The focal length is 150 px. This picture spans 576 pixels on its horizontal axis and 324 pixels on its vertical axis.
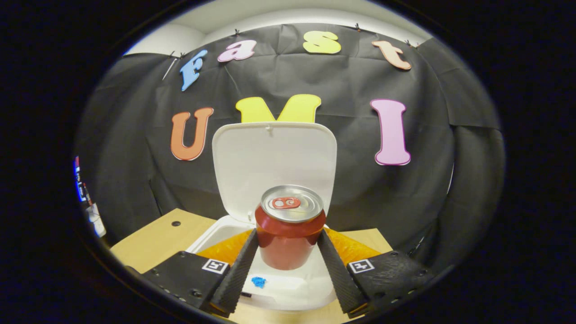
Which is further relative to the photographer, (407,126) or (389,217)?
(389,217)

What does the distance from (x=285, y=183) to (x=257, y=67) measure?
25.31 inches

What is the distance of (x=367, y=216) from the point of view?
1.809 feet

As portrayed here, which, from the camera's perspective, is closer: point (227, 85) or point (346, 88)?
point (346, 88)

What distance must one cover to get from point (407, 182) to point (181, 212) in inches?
47.66

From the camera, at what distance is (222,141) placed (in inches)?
7.98

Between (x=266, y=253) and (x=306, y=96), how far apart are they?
563 mm

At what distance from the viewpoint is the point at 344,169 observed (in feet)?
1.694

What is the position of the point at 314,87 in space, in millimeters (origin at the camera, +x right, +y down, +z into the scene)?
(99, -364, 492)

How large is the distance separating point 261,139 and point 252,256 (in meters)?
0.168

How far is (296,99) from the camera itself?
0.504m

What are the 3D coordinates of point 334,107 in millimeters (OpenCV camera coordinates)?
(172, -261, 491)

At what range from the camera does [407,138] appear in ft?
1.379

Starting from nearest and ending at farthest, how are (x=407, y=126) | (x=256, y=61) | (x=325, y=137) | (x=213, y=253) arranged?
(x=213, y=253), (x=325, y=137), (x=407, y=126), (x=256, y=61)

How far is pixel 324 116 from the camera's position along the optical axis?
502 millimetres

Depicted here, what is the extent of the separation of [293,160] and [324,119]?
1.224ft

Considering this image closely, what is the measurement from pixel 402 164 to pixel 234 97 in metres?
0.773

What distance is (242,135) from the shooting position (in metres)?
0.200

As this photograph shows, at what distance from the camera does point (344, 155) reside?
510 mm

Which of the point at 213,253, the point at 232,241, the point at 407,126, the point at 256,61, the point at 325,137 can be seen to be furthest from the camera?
the point at 256,61

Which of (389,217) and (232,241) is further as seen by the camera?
(389,217)

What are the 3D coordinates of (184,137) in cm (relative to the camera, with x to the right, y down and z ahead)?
(-55.6, -17.7, 59.1)

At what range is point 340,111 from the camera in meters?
0.490
